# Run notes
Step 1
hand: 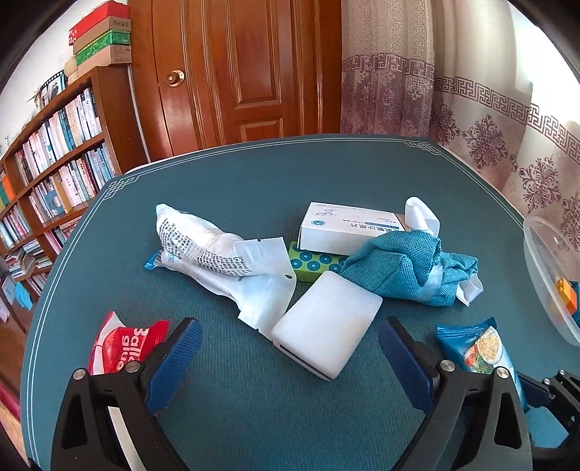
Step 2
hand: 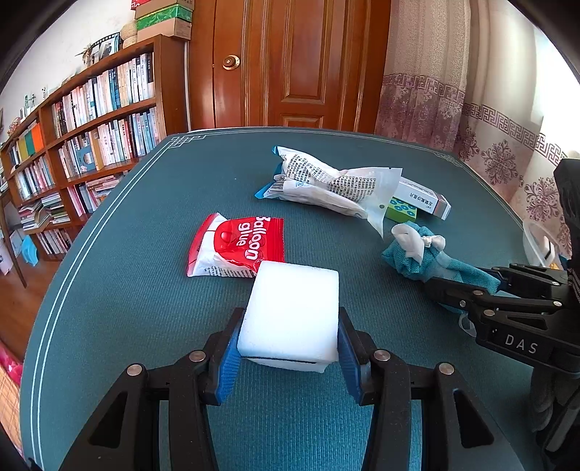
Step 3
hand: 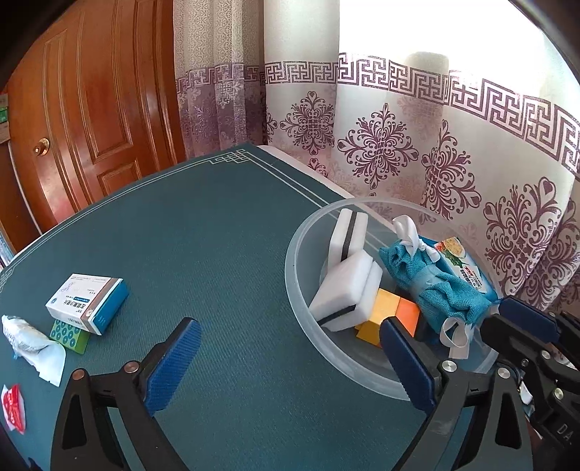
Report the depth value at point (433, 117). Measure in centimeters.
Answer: 23.0 centimetres
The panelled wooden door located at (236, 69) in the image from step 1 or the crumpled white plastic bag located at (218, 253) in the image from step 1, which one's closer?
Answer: the crumpled white plastic bag
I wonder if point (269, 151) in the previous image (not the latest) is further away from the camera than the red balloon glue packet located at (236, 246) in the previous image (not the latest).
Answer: yes
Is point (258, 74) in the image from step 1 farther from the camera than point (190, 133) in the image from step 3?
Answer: yes
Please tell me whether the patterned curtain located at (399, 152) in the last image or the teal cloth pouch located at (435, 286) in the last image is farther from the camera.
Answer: the patterned curtain
